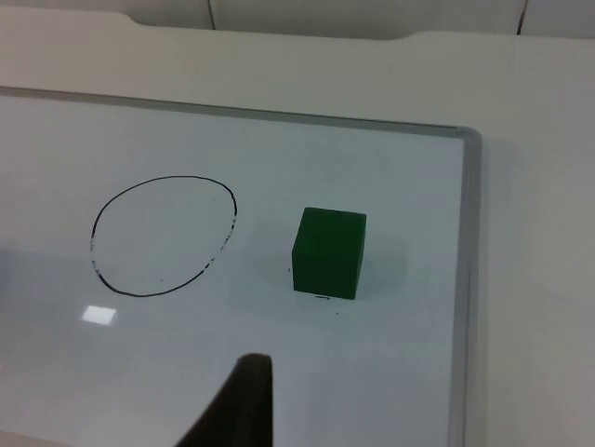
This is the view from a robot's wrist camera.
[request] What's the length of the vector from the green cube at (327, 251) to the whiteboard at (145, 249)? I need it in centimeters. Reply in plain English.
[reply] I get 17 cm.
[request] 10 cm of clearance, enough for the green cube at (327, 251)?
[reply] yes
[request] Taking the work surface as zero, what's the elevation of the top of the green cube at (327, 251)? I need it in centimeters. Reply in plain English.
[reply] Its top is 5 cm up.
